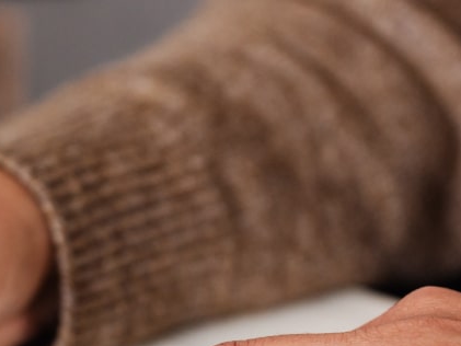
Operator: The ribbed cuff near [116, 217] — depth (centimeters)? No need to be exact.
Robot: Approx. 56 cm.
